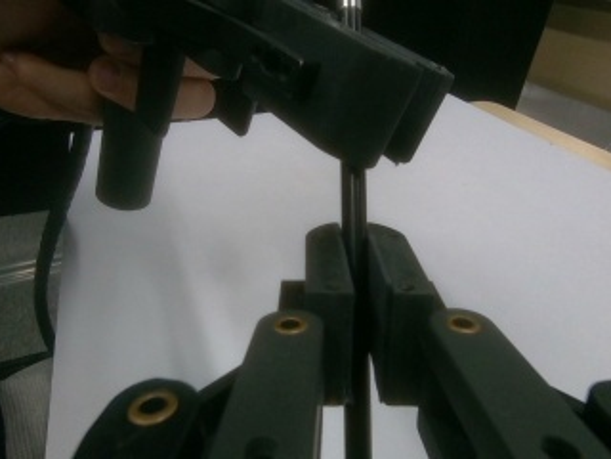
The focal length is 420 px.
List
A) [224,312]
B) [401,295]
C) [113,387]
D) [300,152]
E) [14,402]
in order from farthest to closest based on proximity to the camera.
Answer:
[300,152]
[14,402]
[224,312]
[113,387]
[401,295]

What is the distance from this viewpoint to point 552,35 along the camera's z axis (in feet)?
4.52

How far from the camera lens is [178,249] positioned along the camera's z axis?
0.30 m

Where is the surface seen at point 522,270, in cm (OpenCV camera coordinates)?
(15.2, 2.9, 28.7)

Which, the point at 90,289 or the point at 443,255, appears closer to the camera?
the point at 90,289

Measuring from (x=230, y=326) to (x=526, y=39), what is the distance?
112.4cm

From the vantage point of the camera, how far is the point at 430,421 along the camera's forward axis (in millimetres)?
71

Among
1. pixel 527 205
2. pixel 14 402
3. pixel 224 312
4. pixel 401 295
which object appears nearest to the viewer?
pixel 401 295

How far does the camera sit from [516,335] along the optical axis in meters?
0.24

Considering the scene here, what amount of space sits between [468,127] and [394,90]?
0.46 meters

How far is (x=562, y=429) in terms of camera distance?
0.151 feet

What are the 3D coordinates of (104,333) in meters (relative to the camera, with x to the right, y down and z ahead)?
(-0.115, 0.059, 0.237)

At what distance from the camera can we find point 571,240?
31.7cm

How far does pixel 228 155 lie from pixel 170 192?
0.08 metres

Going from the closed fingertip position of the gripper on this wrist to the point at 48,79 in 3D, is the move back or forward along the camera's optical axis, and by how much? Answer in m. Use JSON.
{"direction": "forward", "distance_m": 0.057}

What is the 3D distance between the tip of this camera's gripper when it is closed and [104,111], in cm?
13.0

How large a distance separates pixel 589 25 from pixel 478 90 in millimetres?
580

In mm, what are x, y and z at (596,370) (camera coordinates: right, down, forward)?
(159, 77, 222)

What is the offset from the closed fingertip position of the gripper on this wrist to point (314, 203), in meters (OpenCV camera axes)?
(-0.003, -0.028, 0.239)

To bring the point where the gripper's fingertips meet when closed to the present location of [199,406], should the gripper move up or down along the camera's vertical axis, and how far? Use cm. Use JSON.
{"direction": "down", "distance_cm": 1.7}

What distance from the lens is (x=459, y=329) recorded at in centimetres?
6.7

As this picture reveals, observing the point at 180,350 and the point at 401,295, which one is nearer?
the point at 401,295

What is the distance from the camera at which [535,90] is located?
58.47 inches

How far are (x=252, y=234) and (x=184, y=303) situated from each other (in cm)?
8.0

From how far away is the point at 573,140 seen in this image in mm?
514

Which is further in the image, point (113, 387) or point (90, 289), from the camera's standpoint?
point (90, 289)

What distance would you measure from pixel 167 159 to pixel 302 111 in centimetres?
34.4
